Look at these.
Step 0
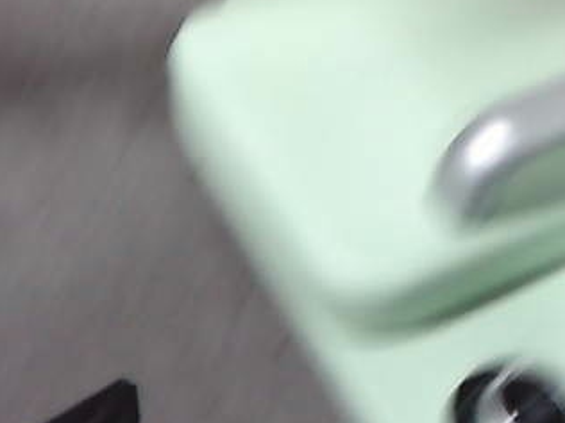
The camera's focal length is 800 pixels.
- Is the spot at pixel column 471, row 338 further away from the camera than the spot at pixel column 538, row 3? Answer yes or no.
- no
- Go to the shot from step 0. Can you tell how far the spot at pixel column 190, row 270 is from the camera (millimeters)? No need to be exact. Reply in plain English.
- Relative to the camera, the spot at pixel column 190, row 270 sits at a depth of 369 mm.
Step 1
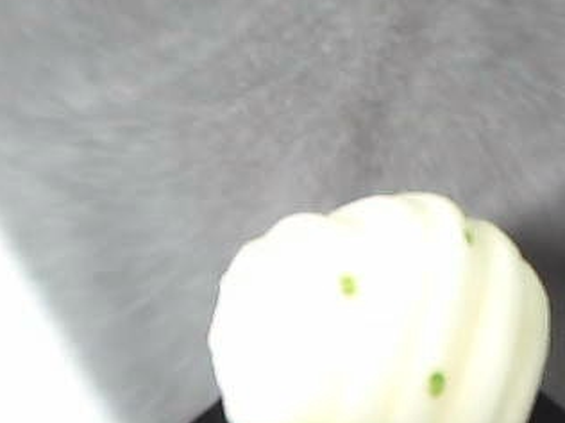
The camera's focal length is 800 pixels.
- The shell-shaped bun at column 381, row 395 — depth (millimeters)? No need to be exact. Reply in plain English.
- The camera sees the shell-shaped bun at column 381, row 395 at a depth of 89 mm.
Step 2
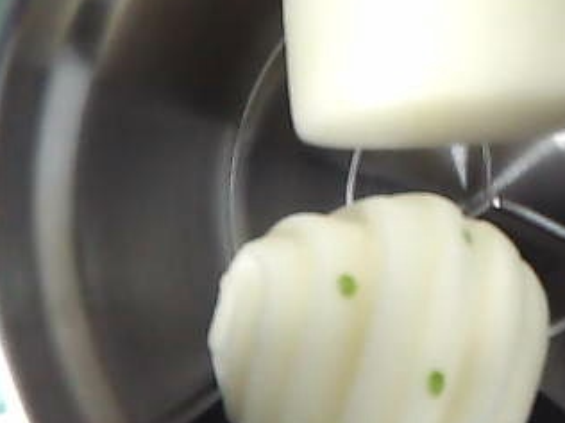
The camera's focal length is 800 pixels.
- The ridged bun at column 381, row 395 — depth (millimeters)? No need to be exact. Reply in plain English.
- Along the camera's viewing axis, the ridged bun at column 381, row 395 is 90 mm out.
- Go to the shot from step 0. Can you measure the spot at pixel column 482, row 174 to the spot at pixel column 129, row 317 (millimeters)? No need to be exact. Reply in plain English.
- Taking depth into account, the spot at pixel column 482, row 174 and the spot at pixel column 129, row 317 are 172 mm apart.
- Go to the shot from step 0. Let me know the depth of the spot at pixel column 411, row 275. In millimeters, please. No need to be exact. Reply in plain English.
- The spot at pixel column 411, row 275 lies at roughly 267 mm from the camera.
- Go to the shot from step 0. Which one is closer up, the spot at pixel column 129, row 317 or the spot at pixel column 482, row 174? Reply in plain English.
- Of the spot at pixel column 129, row 317 and the spot at pixel column 482, row 174, the lower depth value goes to the spot at pixel column 482, row 174.
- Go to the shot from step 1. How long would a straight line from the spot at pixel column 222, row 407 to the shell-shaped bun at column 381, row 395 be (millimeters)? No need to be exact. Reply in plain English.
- Between the spot at pixel column 222, row 407 and the shell-shaped bun at column 381, row 395, the distance is 28 mm.
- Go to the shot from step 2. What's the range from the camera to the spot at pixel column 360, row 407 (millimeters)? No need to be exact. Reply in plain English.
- The camera sees the spot at pixel column 360, row 407 at a depth of 91 mm.
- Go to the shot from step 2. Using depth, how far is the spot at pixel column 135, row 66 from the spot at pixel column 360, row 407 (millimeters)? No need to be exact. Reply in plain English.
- The direct distance between the spot at pixel column 135, row 66 and the spot at pixel column 360, row 407 works out to 72 mm.
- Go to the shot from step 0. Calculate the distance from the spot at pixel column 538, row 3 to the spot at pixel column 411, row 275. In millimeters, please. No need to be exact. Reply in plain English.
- The spot at pixel column 538, row 3 and the spot at pixel column 411, row 275 sit about 158 mm from each other.
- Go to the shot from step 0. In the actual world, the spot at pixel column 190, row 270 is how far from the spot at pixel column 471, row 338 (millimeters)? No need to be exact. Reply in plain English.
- The spot at pixel column 471, row 338 lies at a distance from the spot at pixel column 190, row 270 of about 138 mm.
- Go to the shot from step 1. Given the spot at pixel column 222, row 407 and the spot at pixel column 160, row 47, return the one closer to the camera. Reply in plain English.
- Between the spot at pixel column 222, row 407 and the spot at pixel column 160, row 47, the lens is nearest to the spot at pixel column 222, row 407.
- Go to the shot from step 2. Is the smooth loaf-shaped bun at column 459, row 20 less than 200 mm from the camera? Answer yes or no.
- yes
